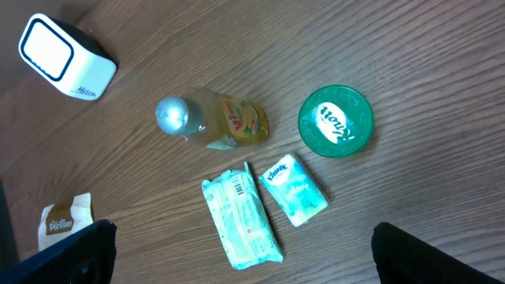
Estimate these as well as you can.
The true width of the lid @ [335, 117] is 6.3 cm.
The physical width of the shiny silver cap comes out to 3.5 cm.
Between the shiny silver cap and the bottle, the more distant from the lens is the bottle.
